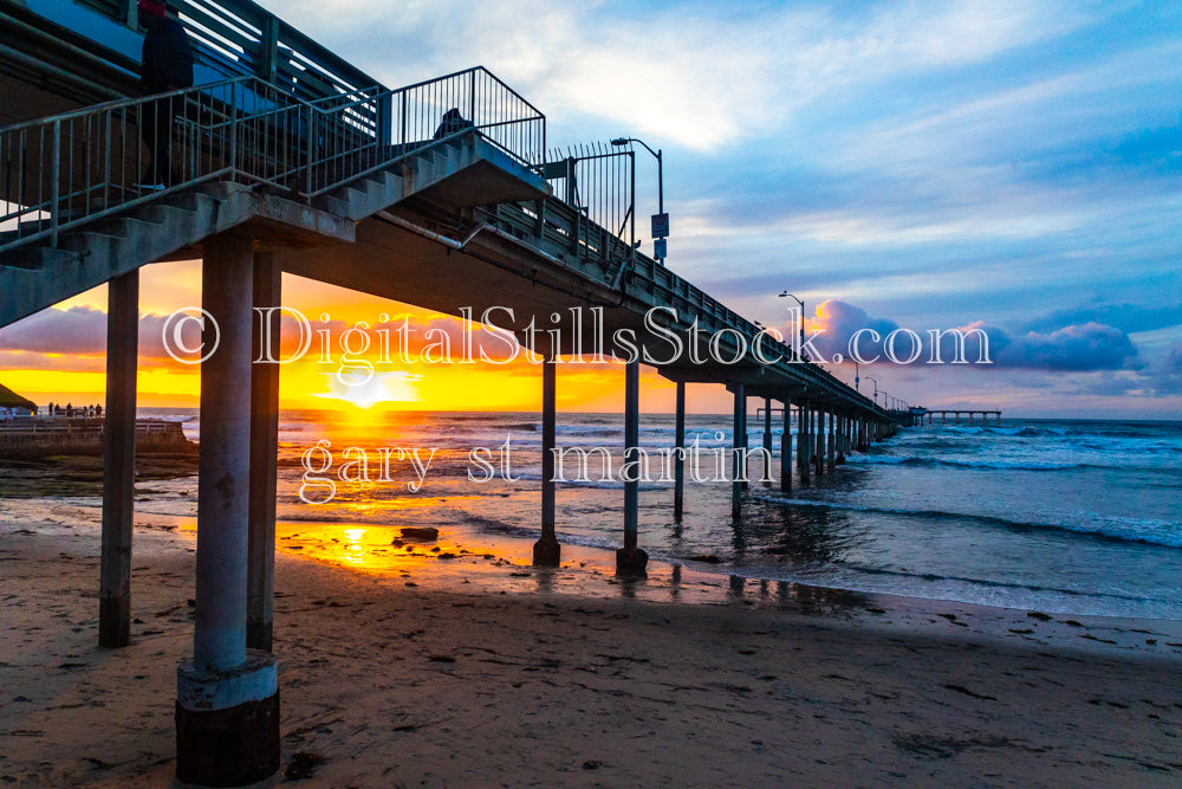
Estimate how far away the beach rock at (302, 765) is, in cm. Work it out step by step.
Opposite edges: (288, 762), (325, 762)
Physical size ≈ 27.4 cm
Apparent size = 325 - 288 = 37 px
Focal length ≈ 700 px
Distance = focal length × physical size / apparent size = 700 × 27.4 / 37 = 518.4 cm
